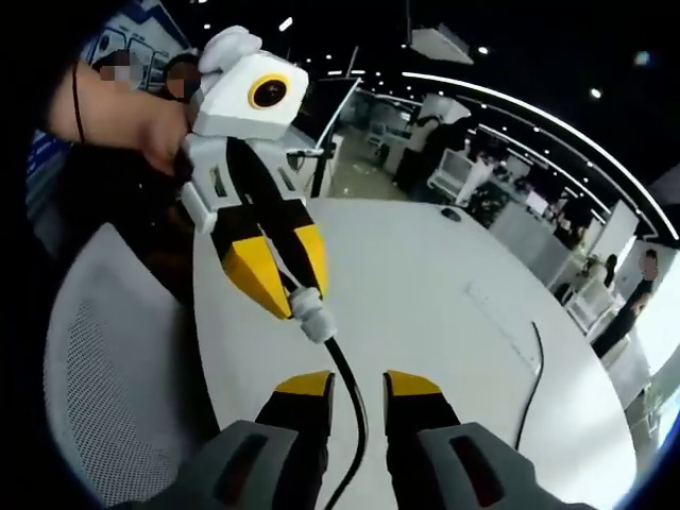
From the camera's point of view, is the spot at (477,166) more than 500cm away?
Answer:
No
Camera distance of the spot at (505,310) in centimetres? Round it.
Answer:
51cm
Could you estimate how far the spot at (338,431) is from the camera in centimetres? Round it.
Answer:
22cm
